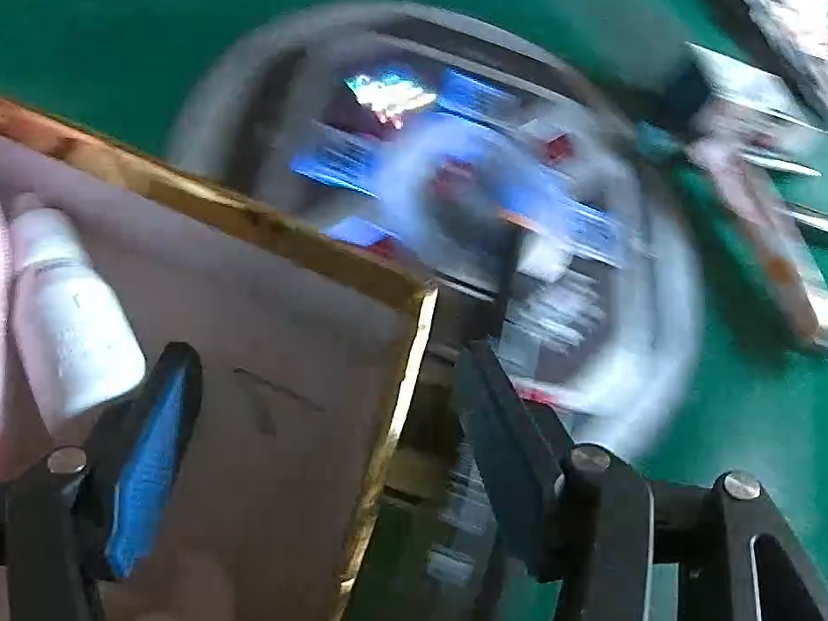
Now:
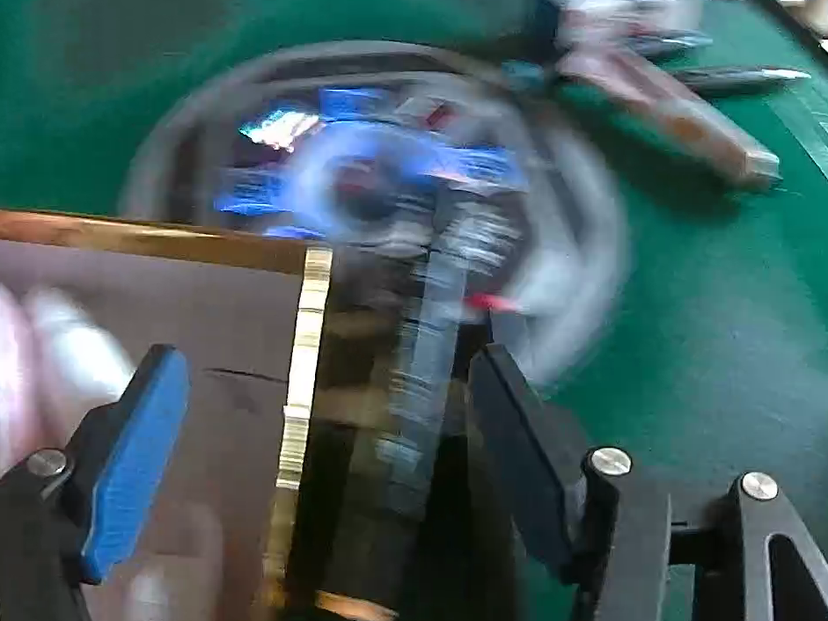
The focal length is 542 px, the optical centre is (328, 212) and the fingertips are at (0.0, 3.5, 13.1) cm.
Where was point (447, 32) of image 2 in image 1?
[585, 56]
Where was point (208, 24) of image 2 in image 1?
out of view
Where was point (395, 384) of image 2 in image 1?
[452, 487]
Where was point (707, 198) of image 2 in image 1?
[770, 346]
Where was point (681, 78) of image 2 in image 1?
[784, 209]
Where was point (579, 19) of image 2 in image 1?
[723, 109]
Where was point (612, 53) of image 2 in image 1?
[737, 156]
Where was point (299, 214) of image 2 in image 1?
[385, 206]
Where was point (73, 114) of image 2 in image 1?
out of view
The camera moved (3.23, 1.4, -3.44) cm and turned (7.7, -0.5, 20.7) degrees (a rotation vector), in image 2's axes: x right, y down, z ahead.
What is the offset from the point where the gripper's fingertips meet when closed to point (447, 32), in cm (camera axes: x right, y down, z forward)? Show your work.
In image 1: (585, 56)
Lens distortion: too large to triangulate
Depth ≈ 27.6 cm
Right of the camera ≈ 6.4 cm
Down from the camera ≈ -9.7 cm
Offset = (right, down, depth) − fingertips = (6.4, -9.7, 27.6) − (0.0, 3.5, 13.1) = (6.4, -13.2, 14.5) cm
Would the fingertips close on that exact spot? no
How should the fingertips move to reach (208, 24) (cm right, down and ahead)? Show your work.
In image 1: out of view, so can't triangulate
Depth ≈ 29.0 cm
Right of the camera ≈ -6.8 cm
Down from the camera ≈ -10.7 cm
Offset = (right, down, depth) − fingertips = (-6.8, -10.7, 29.0) − (0.0, 3.5, 13.1) = (-6.8, -14.2, 15.9) cm
Would the fingertips close on that exact spot? no
